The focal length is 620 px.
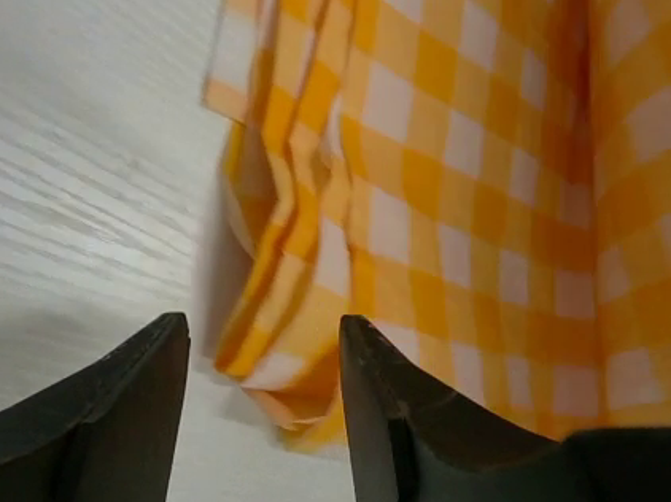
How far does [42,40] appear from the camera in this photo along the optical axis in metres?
0.157

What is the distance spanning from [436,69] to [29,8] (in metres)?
0.159

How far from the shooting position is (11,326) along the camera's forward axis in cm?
15.4

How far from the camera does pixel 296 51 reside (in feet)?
0.670

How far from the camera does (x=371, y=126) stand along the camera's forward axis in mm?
228

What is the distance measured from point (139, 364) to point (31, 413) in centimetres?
2.4

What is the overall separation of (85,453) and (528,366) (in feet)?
0.862

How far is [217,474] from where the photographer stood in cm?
19.9

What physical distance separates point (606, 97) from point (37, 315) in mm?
285

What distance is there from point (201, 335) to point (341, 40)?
11.3cm

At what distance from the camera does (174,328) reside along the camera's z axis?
13.1cm

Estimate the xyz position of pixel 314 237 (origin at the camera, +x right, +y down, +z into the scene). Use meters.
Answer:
(-0.007, -0.004, 0.199)

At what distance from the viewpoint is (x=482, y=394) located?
267 mm

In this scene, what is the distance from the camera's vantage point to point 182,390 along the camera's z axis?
135mm

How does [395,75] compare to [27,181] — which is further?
[395,75]

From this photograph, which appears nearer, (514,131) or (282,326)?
(282,326)

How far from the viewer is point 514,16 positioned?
0.975 ft

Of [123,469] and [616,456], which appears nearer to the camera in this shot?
[616,456]

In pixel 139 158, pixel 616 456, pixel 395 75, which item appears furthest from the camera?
pixel 395 75

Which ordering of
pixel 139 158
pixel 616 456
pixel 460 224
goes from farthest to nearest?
1. pixel 460 224
2. pixel 139 158
3. pixel 616 456

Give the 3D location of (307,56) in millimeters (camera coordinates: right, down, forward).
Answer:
(-10, -65, 208)

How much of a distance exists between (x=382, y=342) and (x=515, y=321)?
189 mm

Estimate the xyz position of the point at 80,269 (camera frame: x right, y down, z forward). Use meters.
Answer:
(-0.070, 0.005, 0.166)
